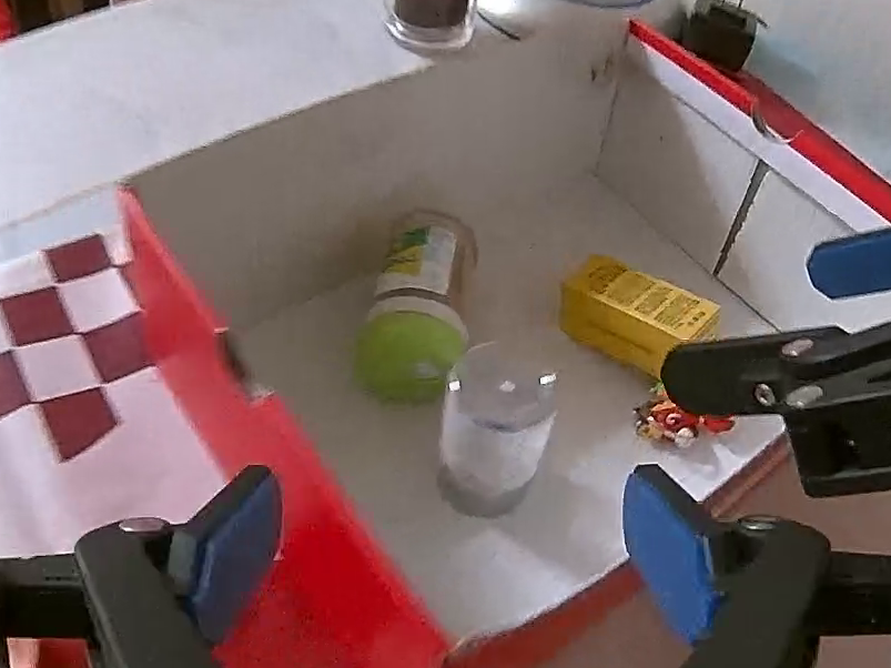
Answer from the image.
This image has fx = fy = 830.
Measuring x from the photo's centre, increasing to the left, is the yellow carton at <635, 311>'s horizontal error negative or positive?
negative

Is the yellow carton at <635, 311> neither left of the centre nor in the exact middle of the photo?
yes

